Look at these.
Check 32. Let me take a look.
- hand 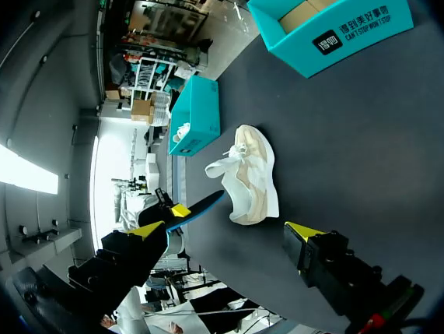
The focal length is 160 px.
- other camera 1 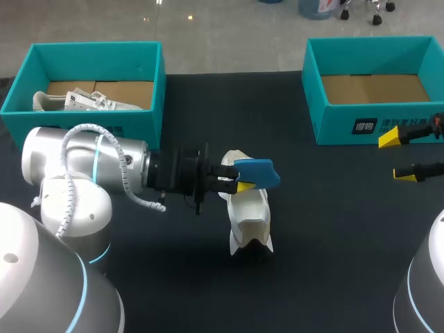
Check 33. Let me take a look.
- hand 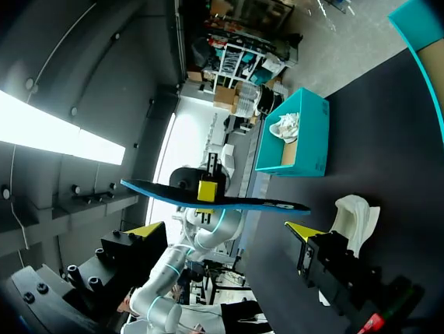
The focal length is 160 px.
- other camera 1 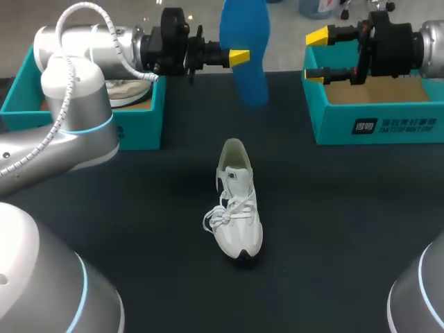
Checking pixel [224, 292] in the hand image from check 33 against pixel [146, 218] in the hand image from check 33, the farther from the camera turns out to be pixel [146, 218] in the hand image from check 33.
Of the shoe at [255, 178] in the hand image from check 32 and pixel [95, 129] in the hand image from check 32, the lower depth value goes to the shoe at [255, 178] in the hand image from check 32.
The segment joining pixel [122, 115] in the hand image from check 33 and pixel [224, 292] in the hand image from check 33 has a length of 5.03 meters.
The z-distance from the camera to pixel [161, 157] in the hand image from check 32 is 2.02 meters.
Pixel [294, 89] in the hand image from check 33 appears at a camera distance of 2.42 meters.
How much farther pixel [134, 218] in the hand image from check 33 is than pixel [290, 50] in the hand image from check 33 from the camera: 2.15 meters.
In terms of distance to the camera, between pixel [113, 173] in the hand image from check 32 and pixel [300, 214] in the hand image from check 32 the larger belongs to pixel [113, 173] in the hand image from check 32.
